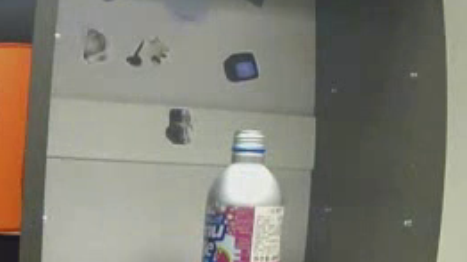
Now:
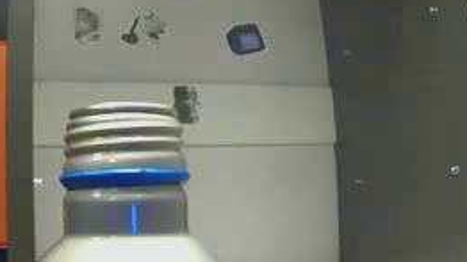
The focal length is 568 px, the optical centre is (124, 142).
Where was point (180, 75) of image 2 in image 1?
[177, 98]
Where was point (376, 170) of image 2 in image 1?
[343, 202]
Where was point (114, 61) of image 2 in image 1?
[118, 81]
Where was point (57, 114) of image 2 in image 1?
[60, 128]
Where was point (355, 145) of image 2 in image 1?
[328, 174]
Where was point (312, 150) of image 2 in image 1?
[292, 174]
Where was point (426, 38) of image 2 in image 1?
[403, 97]
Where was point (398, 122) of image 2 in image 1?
[367, 165]
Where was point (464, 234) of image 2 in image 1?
out of view
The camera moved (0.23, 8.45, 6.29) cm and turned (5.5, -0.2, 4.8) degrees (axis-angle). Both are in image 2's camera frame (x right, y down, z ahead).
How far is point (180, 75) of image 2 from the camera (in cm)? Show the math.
Match in image 1: (177, 98)
Lens distortion: too large to triangulate
Estimated depth ≈ 63.8 cm
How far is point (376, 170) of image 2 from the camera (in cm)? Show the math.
Match in image 1: (343, 202)
Lens distortion: too large to triangulate
Estimated depth ≈ 55.5 cm
